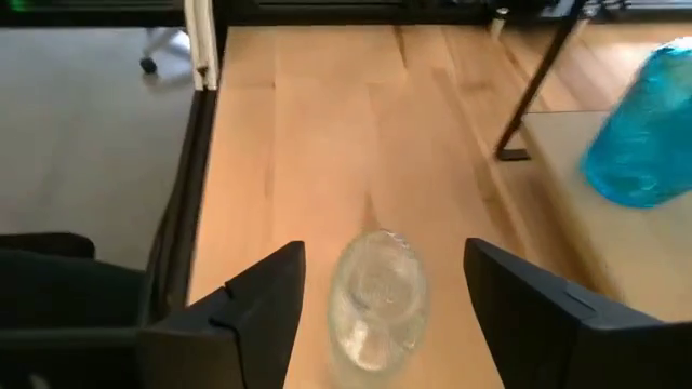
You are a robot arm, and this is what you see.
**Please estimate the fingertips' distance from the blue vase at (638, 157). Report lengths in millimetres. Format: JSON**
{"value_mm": 179}

